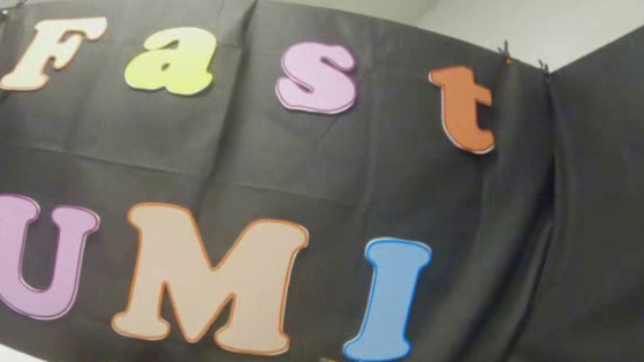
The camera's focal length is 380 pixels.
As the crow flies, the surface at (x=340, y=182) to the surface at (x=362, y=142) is 124 millimeters.
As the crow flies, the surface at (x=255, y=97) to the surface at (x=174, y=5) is 435 millimeters.
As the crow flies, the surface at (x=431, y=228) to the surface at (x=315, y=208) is 282 millimeters.
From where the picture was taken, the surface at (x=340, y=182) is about 818 millimeters away.
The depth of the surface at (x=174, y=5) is 902 millimeters.
